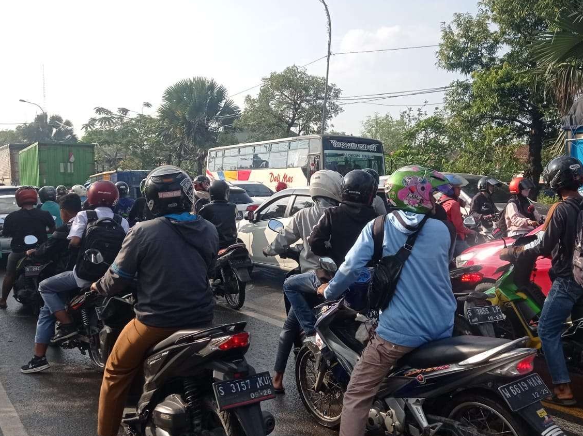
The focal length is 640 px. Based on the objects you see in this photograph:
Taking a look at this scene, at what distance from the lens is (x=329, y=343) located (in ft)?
12.7

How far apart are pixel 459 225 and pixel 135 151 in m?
45.6

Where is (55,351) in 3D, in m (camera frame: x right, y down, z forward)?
(-2.31, 1.31, 6.42)

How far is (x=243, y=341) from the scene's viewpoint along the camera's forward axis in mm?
3272

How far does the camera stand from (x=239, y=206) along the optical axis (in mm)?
15532

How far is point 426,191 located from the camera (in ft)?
10.6

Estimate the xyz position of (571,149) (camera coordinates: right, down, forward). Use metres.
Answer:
(5.54, -1.35, 12.26)

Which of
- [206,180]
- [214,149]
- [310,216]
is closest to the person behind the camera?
[310,216]

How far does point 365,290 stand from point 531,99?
2004cm

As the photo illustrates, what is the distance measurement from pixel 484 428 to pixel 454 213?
4.37 metres

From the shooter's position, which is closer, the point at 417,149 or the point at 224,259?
the point at 224,259

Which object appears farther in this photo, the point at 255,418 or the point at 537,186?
the point at 537,186

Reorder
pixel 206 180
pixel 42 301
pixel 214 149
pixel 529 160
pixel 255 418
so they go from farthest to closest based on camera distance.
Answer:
1. pixel 214 149
2. pixel 529 160
3. pixel 206 180
4. pixel 42 301
5. pixel 255 418

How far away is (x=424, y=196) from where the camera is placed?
320 centimetres

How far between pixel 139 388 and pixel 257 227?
663cm

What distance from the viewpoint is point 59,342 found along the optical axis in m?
5.69

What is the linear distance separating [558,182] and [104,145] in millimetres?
52103

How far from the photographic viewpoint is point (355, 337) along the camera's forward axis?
12.5ft

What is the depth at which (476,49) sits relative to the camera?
77.0ft

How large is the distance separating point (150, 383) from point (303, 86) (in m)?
43.8

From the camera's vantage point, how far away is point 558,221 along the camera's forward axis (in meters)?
4.42

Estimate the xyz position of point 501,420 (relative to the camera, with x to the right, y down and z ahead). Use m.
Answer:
(1.01, 0.97, 2.98)

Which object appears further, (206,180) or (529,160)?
(529,160)
